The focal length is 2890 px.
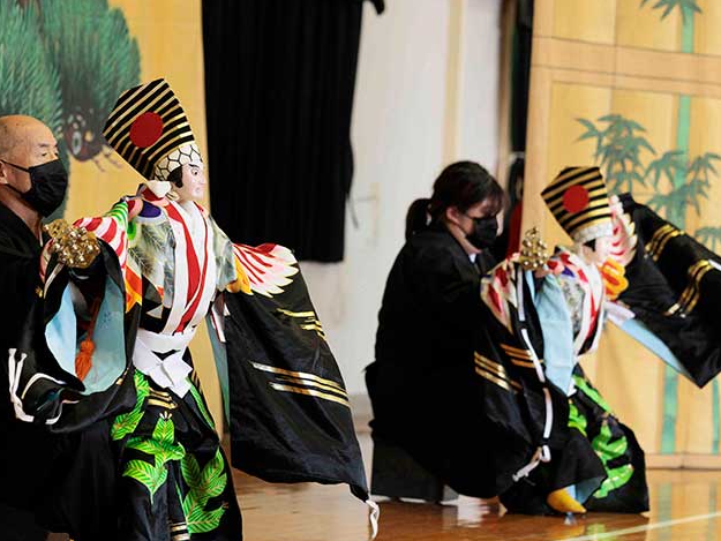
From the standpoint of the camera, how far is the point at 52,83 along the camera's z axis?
38.1 feet

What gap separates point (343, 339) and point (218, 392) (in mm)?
4856

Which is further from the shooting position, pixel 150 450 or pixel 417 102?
pixel 417 102

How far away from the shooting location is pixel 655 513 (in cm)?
989

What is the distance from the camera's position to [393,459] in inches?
397

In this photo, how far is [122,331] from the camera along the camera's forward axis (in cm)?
640

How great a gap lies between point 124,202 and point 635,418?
658 centimetres

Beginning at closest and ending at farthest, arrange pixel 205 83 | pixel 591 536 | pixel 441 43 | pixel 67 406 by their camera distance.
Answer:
pixel 67 406 < pixel 591 536 < pixel 205 83 < pixel 441 43

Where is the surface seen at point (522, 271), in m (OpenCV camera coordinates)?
(0.51, 0.00, 9.07)

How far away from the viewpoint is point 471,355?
969cm

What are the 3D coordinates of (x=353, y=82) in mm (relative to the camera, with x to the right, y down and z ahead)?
(-39, -1059, 16305)

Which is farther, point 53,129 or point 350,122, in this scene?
point 350,122

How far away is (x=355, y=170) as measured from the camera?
17.5 metres

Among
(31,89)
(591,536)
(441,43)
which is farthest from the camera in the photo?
(441,43)

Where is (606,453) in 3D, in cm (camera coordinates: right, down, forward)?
(83, 62, 973)

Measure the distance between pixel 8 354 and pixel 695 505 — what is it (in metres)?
4.75

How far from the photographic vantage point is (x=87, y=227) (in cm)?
648

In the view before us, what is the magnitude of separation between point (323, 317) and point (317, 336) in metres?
9.96

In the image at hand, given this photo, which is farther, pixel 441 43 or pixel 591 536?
pixel 441 43

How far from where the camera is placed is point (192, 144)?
6.92 metres

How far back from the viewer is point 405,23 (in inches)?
698

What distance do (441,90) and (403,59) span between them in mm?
553

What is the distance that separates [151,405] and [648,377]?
6639 millimetres
